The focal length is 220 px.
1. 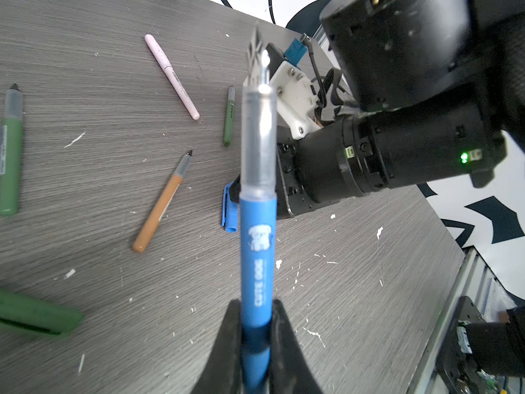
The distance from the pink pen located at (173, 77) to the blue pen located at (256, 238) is 0.307 metres.
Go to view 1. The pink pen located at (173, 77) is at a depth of 0.291 metres.
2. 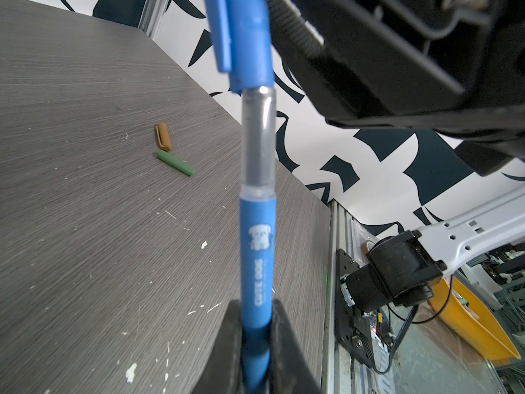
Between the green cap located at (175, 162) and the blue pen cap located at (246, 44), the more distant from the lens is the green cap.
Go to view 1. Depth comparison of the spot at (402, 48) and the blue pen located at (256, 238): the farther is the spot at (402, 48).
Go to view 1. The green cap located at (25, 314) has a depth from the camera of 0.133 metres.
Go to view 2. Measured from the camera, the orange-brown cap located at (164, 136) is 0.360 metres away.
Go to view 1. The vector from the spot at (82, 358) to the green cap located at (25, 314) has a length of 0.044 metres.
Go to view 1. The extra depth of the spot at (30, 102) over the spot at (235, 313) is 0.108 metres.
